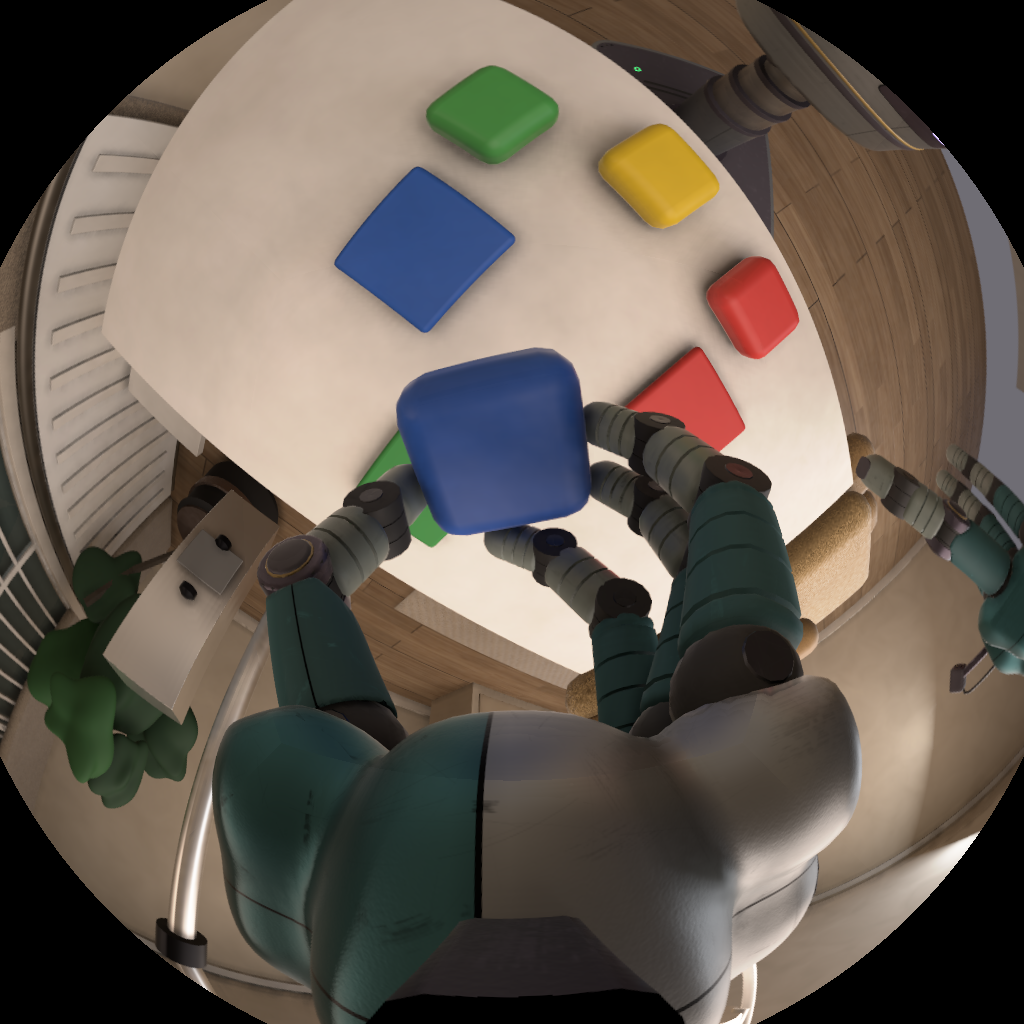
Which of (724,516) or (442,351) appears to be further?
(442,351)

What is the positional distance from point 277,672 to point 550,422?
147mm

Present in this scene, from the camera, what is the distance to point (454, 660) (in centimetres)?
210.2

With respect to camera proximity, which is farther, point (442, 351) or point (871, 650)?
point (871, 650)

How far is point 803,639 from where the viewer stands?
0.548m

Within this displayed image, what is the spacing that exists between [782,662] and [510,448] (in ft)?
0.453

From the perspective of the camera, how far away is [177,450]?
1.071 metres

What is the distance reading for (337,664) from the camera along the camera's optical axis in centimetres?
8.5

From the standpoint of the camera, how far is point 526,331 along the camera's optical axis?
30.9 centimetres

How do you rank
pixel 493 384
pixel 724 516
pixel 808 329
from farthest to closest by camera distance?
1. pixel 808 329
2. pixel 493 384
3. pixel 724 516

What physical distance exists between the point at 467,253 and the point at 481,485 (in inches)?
9.19

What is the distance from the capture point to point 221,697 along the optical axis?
1419 millimetres

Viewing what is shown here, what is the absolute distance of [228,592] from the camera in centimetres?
50.3

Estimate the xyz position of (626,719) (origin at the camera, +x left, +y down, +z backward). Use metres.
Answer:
(-0.042, 0.077, -0.106)

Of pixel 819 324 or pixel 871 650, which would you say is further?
pixel 871 650

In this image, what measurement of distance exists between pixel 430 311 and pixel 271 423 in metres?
0.253

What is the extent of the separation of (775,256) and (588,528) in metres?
0.439

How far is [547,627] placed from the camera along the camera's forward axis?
1.908 ft

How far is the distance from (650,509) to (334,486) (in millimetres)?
392

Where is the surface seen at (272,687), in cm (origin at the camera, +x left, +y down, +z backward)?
(167.8, 123.0, -176.1)

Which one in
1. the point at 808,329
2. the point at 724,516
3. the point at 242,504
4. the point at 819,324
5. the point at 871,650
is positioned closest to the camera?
the point at 724,516

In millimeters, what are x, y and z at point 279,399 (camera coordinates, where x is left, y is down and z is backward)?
(283, -137, -334)

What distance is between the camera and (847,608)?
216.2 centimetres
